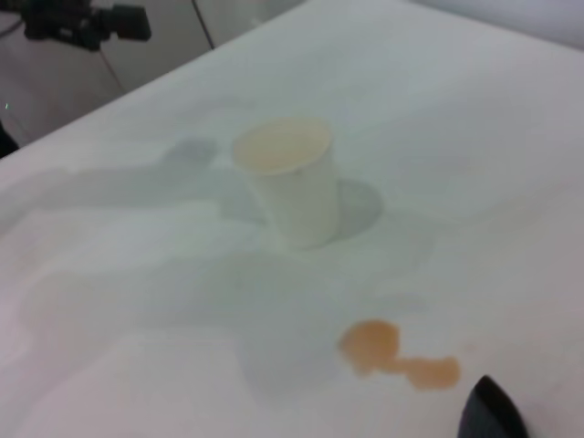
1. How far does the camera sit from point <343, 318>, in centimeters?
Point <343, 318> sits 36.7 centimeters from the camera.
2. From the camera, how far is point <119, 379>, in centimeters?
Point <119, 379> is at a depth of 37.8 centimeters.
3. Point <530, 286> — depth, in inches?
The depth of point <530, 286> is 13.8 inches.
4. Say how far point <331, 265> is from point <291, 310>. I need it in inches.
Point <331, 265> and point <291, 310> are 1.9 inches apart.
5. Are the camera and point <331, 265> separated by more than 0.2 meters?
Yep
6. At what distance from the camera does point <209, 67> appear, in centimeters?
Measured from the camera, point <209, 67> is 71.5 centimeters away.
